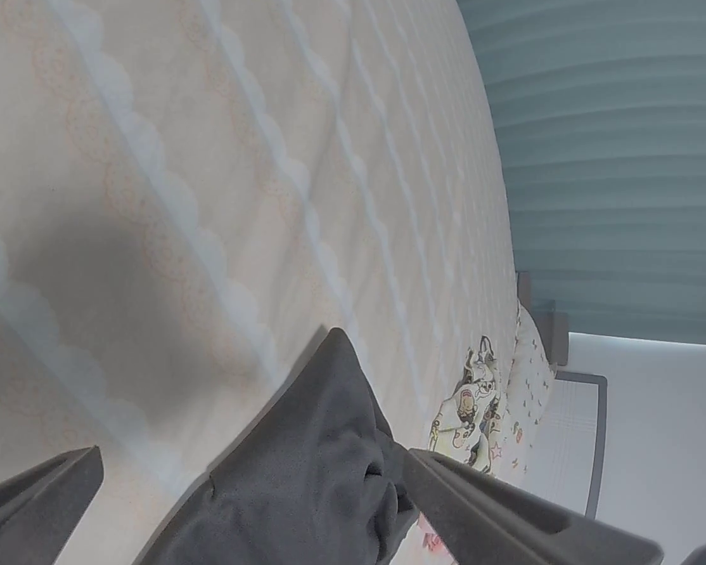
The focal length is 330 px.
Input: nearer the camera? point 206,172 or point 324,107
Output: Point 206,172.
Input: Could you check which is nearer to the camera, point 78,246 or point 200,139?
Output: Point 78,246.
Input: Is point 253,458 farther from the camera than point 111,159, or is it the other way around?
Output: Point 253,458.
Input: What depth would a depth sensor at the camera report for point 159,144?
Output: 0.113m.
Input: Point 78,246 to point 206,172, how far?
Output: 0.067m.
Input: Please estimate how far point 200,139 lies from point 159,144.
Output: 0.022m.
Input: Between point 111,159 and point 324,107, how far is it?
Output: 0.155m.
